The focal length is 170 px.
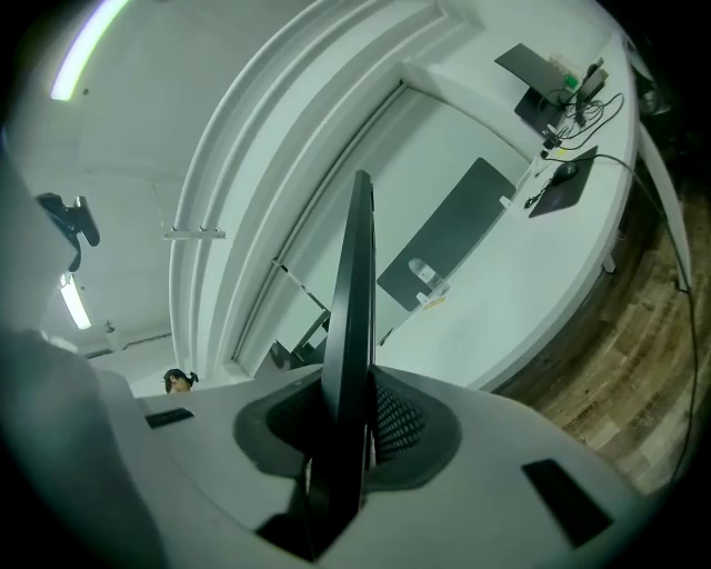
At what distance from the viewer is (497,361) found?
9.47 inches

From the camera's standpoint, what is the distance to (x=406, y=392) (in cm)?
6.7

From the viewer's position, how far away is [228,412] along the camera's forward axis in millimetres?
42

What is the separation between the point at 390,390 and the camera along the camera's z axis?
7.5 centimetres

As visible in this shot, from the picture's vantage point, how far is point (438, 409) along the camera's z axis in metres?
0.051

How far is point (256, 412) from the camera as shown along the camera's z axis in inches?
1.83

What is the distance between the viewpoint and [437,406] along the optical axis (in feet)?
0.173

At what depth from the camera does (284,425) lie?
0.056 meters

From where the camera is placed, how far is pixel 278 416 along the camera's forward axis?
0.171 ft
